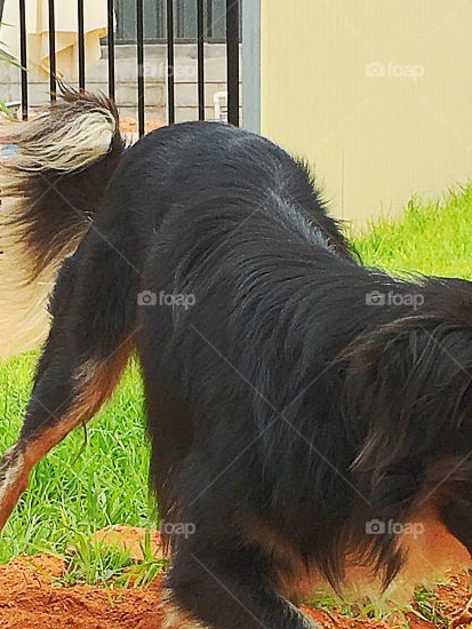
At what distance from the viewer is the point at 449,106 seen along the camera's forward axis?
11.2m

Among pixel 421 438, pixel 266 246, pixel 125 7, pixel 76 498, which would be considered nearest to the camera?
pixel 421 438

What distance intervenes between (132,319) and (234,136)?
568mm

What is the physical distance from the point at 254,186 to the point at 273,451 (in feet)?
3.31

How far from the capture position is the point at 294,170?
13.4ft

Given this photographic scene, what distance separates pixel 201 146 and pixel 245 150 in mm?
138

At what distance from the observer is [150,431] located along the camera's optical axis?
386cm

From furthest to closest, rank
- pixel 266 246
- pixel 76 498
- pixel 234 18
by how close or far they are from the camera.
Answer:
pixel 234 18, pixel 76 498, pixel 266 246

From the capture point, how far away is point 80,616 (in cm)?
423

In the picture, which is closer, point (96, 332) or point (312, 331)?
point (312, 331)

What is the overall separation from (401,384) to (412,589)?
0.62 meters

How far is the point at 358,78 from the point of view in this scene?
9.67 m

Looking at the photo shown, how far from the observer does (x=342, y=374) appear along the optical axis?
2.96 metres

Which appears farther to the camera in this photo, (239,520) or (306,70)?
(306,70)

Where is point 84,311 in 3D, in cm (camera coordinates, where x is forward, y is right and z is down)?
(440, -43, -1)

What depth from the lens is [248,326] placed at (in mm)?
3238

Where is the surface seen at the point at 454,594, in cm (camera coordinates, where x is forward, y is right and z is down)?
(441, 63, 80)

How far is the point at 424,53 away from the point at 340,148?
1.71 meters

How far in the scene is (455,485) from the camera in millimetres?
2840

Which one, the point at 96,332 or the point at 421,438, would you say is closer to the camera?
the point at 421,438

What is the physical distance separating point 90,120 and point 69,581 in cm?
140

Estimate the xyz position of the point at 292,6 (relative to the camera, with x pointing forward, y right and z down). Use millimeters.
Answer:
(8701, 302, -1687)

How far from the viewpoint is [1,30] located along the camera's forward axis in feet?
31.9
